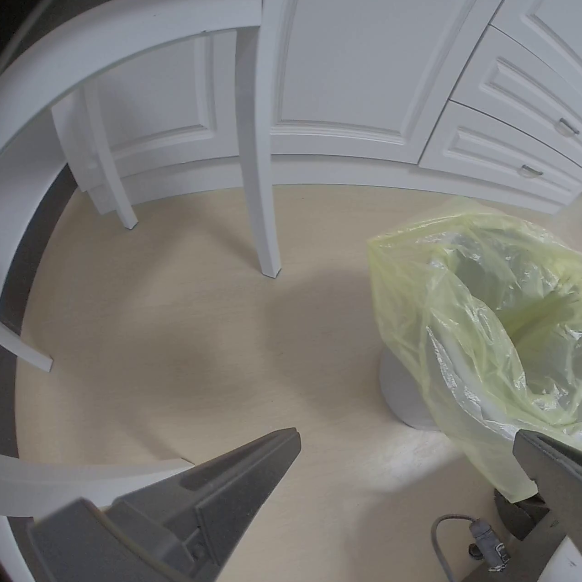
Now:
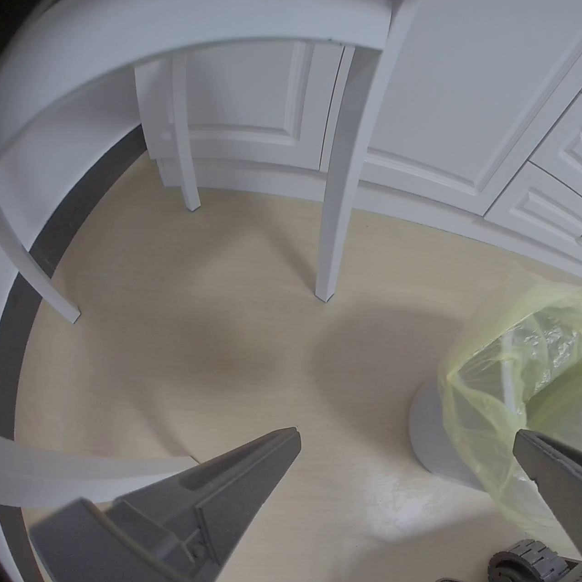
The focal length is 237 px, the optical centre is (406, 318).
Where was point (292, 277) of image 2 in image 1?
[238, 263]
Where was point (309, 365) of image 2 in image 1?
[271, 340]
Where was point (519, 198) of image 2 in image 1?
[449, 139]
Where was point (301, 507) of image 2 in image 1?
[296, 478]
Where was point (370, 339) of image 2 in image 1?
[325, 303]
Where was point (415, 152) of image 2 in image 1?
[333, 114]
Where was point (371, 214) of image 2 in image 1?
[305, 186]
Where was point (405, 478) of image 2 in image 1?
[389, 427]
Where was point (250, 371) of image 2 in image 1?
[217, 361]
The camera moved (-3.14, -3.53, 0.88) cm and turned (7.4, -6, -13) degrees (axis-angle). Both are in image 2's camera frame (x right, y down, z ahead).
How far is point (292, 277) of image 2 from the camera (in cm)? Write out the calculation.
Match in image 1: (238, 263)
Lens distortion: too large to triangulate
Estimated depth ~ 38.9 cm
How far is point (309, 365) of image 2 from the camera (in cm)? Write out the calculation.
Match in image 1: (271, 340)
Lens distortion: too large to triangulate
Estimated depth ~ 33.5 cm
